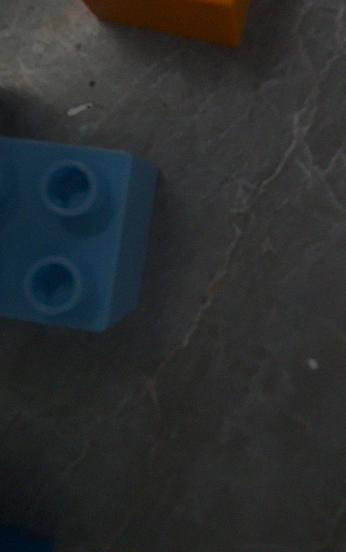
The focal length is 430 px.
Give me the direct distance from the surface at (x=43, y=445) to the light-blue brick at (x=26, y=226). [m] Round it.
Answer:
approximately 0.05 m
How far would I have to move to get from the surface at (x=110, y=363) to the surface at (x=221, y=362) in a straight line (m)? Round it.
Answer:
approximately 0.02 m
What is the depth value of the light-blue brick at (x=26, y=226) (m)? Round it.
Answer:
approximately 0.08 m
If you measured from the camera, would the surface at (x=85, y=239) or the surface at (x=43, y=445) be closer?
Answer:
the surface at (x=85, y=239)
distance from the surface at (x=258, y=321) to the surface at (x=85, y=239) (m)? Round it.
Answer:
approximately 0.04 m
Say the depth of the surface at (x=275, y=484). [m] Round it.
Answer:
approximately 0.10 m
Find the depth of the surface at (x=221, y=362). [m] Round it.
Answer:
approximately 0.09 m
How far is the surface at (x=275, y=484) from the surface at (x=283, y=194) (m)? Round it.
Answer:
approximately 0.06 m
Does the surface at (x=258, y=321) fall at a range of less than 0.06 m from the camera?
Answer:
no
